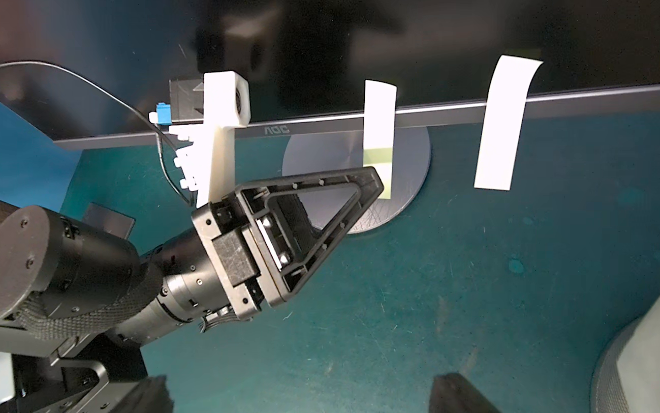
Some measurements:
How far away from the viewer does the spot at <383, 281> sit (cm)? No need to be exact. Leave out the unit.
40
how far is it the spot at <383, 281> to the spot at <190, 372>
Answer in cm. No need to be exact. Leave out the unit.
28
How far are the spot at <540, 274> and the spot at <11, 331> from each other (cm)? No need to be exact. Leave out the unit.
42
